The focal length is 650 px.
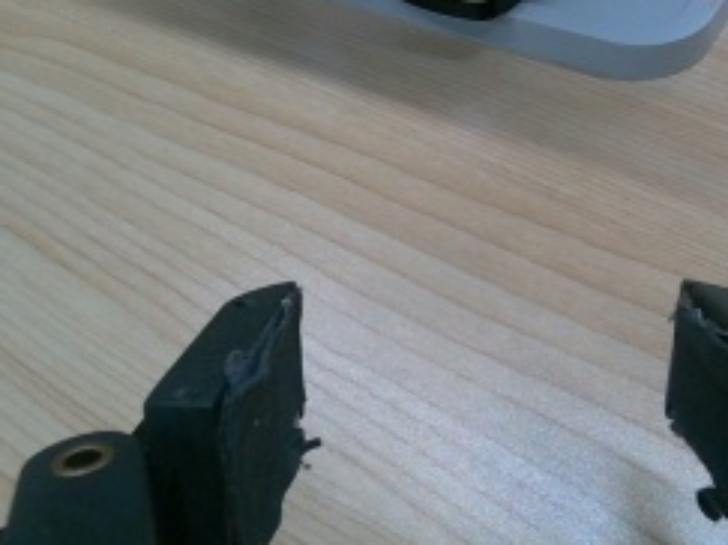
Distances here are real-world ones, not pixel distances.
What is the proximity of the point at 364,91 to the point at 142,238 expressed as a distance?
82 mm

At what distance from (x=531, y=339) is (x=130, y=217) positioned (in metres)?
0.126

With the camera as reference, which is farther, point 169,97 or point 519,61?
point 169,97

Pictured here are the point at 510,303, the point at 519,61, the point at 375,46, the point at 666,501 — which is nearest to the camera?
the point at 666,501

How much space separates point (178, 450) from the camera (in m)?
0.070

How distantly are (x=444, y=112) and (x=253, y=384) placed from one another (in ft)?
0.462

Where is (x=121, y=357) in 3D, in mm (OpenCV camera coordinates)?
(-61, 22, 172)

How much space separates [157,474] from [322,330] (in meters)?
0.093

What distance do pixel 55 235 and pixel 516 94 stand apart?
0.146m

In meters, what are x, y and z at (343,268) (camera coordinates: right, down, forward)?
(-0.005, -0.001, 0.173)

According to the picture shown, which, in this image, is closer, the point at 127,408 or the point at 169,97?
the point at 127,408

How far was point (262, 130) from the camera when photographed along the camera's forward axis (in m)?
0.213

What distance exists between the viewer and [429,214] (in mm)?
176

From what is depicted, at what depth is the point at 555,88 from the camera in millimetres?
193

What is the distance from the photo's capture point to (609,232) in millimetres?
159

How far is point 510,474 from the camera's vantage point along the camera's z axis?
0.428 feet

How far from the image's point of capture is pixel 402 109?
0.668ft

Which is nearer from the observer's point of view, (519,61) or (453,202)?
(453,202)

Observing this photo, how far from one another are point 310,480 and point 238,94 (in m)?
0.139

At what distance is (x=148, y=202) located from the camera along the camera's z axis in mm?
205

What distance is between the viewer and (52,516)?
6.1cm

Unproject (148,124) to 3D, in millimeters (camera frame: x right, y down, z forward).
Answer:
(-72, -50, 228)

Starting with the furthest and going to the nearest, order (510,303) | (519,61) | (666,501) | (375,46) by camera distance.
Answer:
(375,46) > (519,61) > (510,303) > (666,501)
